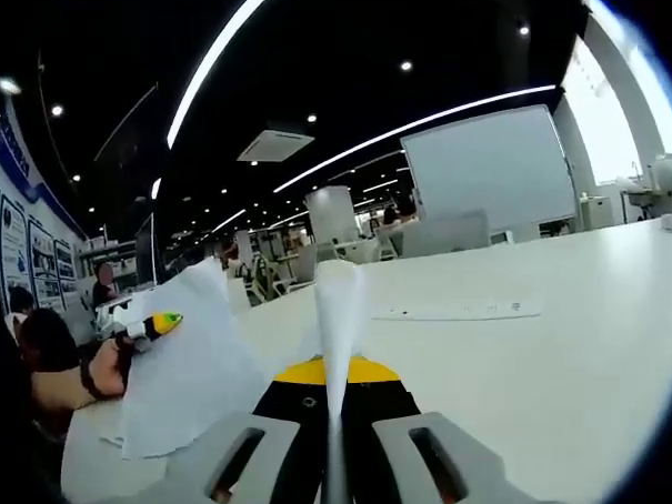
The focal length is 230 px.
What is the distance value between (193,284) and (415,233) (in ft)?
3.283

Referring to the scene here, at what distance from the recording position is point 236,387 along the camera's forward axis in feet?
0.763

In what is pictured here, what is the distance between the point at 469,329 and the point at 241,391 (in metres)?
0.307

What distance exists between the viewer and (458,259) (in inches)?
28.34

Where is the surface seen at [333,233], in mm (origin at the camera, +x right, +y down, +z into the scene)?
(-54, -449, 5732)

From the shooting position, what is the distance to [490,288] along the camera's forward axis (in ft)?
1.252

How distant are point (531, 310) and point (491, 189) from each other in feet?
3.078

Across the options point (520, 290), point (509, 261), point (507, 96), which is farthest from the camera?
point (507, 96)

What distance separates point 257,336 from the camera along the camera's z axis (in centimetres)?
44.7

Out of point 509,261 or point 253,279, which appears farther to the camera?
point 253,279

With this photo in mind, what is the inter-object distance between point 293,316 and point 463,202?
97.3 centimetres

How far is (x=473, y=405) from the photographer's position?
14.0cm

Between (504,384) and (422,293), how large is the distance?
13.34 inches

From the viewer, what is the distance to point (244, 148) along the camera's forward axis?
3094 millimetres

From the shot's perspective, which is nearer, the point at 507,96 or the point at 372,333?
the point at 372,333

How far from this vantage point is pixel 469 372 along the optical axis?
18.7cm

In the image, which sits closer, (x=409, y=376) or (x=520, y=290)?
(x=409, y=376)

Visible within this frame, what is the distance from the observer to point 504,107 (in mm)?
2857

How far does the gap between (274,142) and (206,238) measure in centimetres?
339.9

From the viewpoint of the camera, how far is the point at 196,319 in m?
0.285

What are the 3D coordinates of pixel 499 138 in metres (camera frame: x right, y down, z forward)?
(0.817, -0.572, 0.858)

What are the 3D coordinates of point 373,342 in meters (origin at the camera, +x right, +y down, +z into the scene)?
(0.056, 0.133, 0.324)

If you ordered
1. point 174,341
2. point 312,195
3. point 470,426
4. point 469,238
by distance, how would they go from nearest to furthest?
1. point 470,426
2. point 174,341
3. point 469,238
4. point 312,195
